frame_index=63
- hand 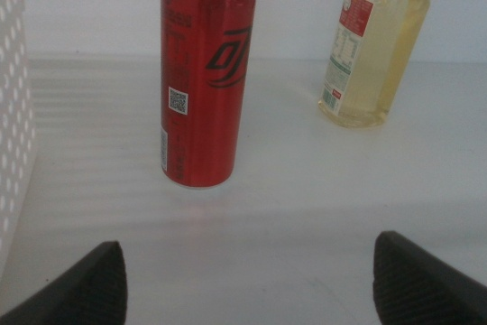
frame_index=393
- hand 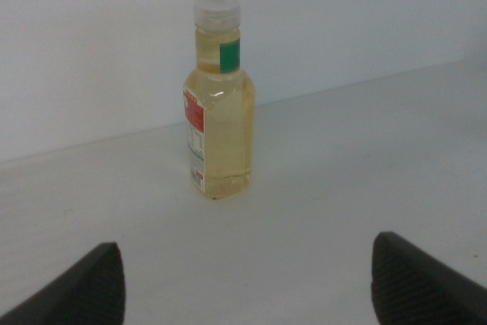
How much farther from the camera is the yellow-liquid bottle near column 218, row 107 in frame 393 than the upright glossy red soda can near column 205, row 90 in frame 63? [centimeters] 13.6
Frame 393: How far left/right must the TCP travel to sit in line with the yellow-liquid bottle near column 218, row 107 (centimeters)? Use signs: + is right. -2.2
